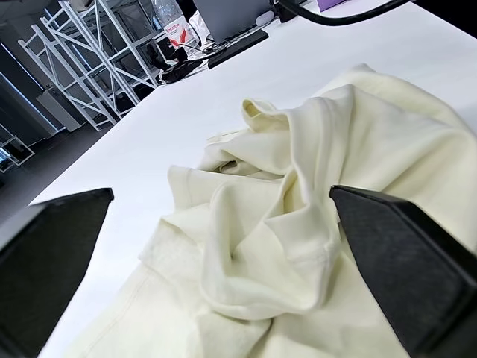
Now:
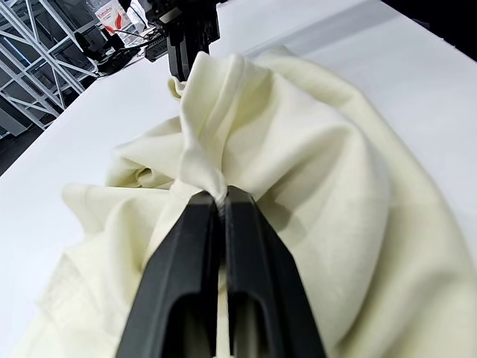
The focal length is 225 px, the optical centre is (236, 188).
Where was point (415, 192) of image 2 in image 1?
out of view
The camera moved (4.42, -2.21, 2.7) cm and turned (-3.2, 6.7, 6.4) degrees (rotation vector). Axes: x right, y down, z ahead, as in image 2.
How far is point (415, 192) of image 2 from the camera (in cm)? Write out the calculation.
In image 1: out of view, so can't triangulate
Estimated depth ≈ 8.9 cm
